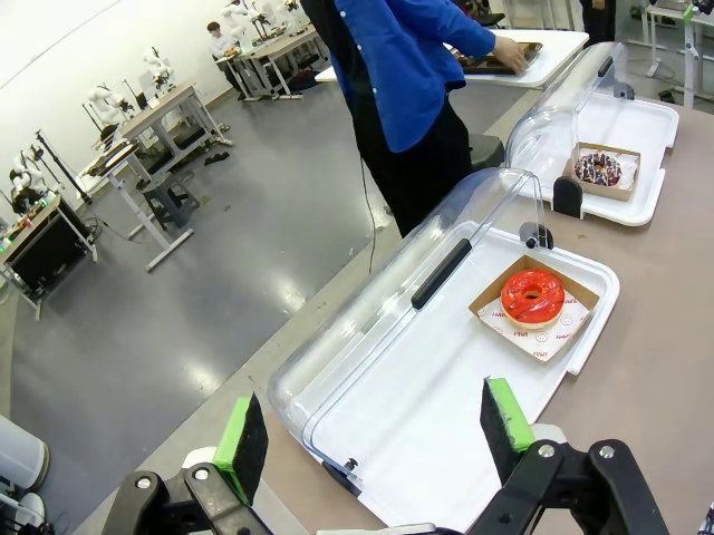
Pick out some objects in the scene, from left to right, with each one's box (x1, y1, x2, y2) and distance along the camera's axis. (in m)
black stool: [143, 174, 200, 231], 3.218 m
white tray with clear lid: [269, 169, 619, 532], 0.538 m
black stool: [469, 135, 505, 172], 1.693 m
red frosted donut: [501, 270, 566, 329], 0.516 m
white tray with clear lid: [506, 43, 679, 226], 0.554 m
brown cardboard tray: [562, 143, 641, 201], 0.593 m

